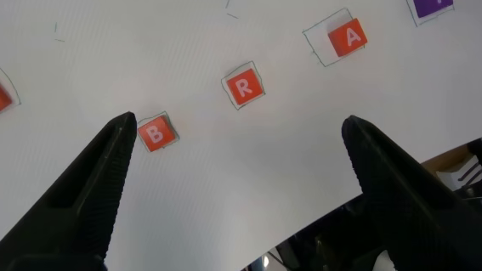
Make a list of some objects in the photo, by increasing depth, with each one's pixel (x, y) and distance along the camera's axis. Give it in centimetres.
red letter block: [244, 87]; 29.2 cm
red letter block: [157, 133]; 29.3 cm
red letter block: [346, 39]; 29.3 cm

